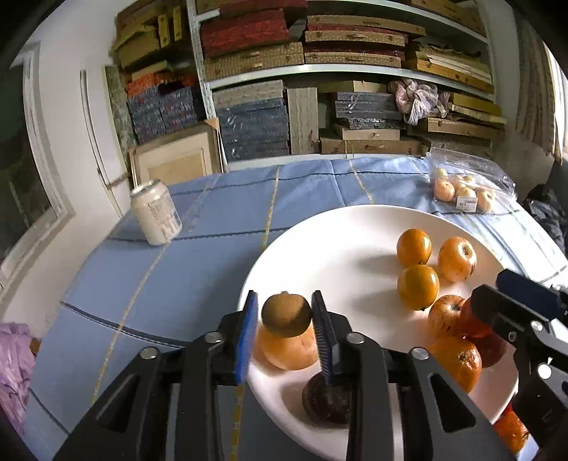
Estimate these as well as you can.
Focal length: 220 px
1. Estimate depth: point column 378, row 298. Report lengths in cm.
About 18.0 cm.
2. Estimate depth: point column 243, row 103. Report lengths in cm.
About 101.8 cm.
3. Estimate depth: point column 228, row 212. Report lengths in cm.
About 34.8 cm.
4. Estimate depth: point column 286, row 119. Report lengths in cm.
About 107.5 cm.
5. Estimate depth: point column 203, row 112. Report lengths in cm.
About 107.7 cm.
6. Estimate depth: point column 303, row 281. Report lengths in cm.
About 20.2 cm.
